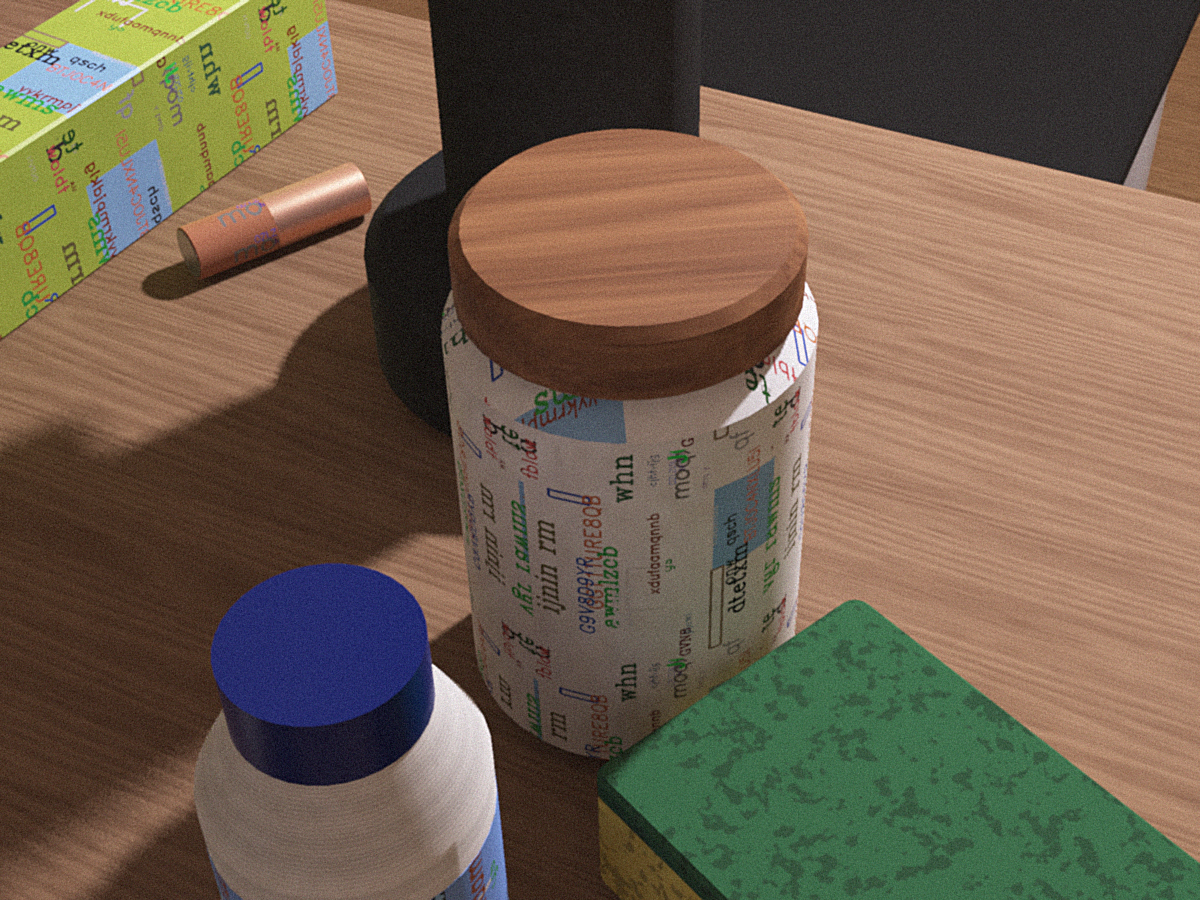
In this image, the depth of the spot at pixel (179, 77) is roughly 18.3 inches.
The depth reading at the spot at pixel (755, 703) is 12.3 inches.
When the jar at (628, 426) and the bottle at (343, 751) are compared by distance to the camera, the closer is the bottle.
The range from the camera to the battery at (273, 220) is 18.1 inches.
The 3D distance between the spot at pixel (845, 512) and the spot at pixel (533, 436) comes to 4.9 inches.
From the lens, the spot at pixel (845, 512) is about 15.5 inches away.
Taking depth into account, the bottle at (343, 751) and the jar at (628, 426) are 2.8 inches apart.
